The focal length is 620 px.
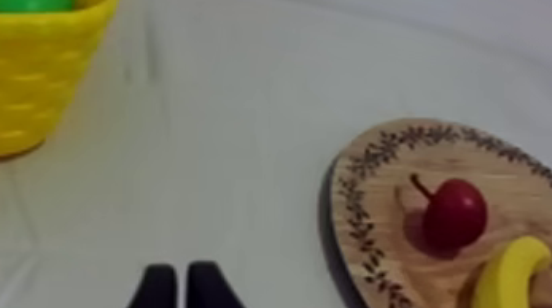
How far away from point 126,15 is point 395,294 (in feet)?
1.263

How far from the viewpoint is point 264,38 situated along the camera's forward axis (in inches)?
25.27

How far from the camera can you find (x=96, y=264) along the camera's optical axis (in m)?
0.351

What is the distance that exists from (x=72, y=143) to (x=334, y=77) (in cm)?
29.0

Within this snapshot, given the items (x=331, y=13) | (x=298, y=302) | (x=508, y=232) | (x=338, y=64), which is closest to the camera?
(x=298, y=302)

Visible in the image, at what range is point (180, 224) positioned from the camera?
398mm

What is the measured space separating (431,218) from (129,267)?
0.724 ft

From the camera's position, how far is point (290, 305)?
1.219 feet

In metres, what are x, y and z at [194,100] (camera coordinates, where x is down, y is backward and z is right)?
(-0.045, -0.517, -0.068)

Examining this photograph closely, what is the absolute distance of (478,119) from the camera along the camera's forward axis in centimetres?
64.9

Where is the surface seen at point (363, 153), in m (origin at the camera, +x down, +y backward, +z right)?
(-0.001, -0.503, 0.072)

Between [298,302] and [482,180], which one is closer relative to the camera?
[298,302]

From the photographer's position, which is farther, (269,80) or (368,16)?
(368,16)

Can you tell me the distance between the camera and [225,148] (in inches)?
18.71

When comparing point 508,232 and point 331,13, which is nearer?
point 508,232

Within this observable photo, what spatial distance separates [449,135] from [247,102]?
0.196 metres

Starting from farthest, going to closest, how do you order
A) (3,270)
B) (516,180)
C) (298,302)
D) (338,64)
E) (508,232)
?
(338,64) → (516,180) → (508,232) → (298,302) → (3,270)

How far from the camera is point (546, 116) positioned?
0.725 meters

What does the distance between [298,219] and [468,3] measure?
49.7 centimetres

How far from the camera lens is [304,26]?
27.23 inches

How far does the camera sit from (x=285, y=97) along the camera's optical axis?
560mm

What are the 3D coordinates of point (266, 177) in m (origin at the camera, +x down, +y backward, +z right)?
(0.017, -0.462, -0.007)

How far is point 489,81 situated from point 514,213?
10.55 inches
